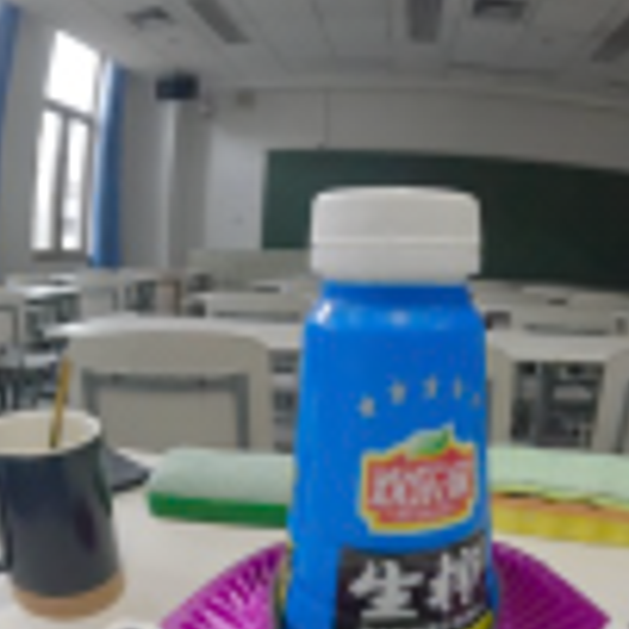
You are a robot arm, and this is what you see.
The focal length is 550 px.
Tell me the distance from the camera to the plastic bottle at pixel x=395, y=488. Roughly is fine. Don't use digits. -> Nine centimetres.
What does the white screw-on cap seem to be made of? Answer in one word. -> Plastic
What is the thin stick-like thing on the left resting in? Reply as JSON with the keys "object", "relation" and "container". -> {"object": "thin stick", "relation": "in", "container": "dark mug"}
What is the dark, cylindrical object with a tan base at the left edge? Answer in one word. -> Mug
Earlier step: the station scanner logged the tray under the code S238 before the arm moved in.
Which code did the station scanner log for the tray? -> The scanner logged the tray under the code S238.
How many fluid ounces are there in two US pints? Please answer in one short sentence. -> Two US pints equal 32 US fluid ounces.
